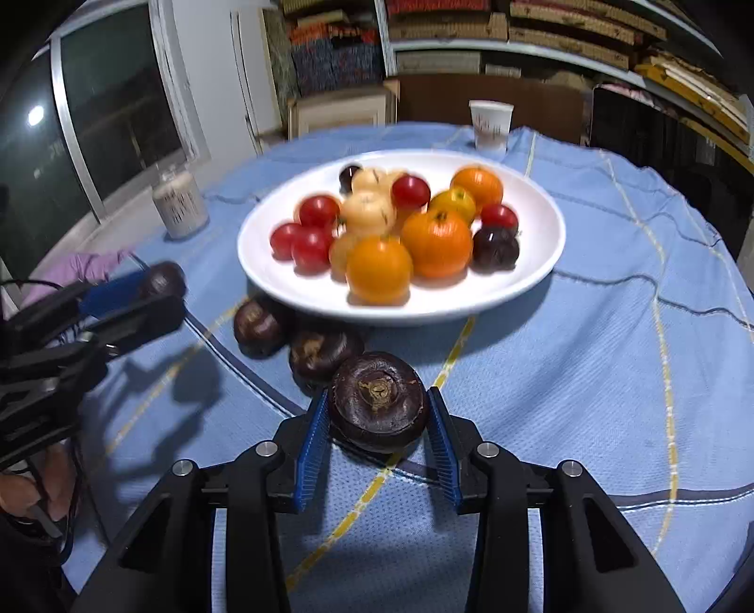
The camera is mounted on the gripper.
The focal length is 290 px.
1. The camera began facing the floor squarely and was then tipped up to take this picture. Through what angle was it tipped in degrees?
45°
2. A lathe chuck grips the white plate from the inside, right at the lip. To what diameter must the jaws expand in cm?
24.8 centimetres
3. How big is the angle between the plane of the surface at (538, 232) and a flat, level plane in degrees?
42°
